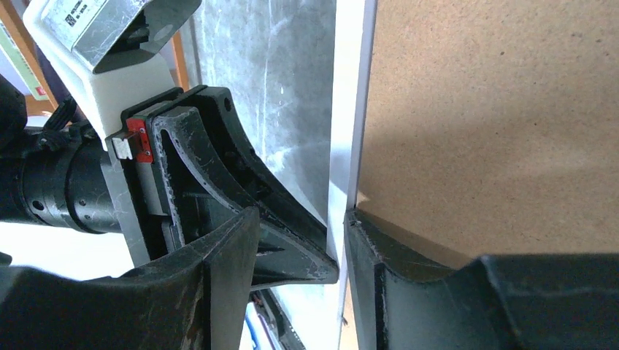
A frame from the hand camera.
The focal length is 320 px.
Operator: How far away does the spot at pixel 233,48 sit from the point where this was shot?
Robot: Approximately 0.256 m.
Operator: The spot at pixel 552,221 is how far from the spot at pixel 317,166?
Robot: I'd say 0.133 m.
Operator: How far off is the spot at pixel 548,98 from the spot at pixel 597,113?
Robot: Somewhere around 0.009 m.
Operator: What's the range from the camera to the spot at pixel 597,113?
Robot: 0.063 m or so.
